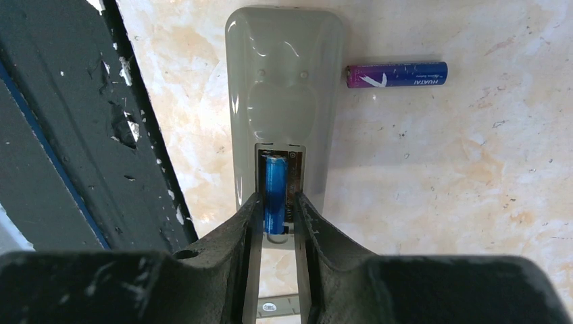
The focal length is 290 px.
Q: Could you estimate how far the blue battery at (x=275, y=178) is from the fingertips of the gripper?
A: 1.5 cm
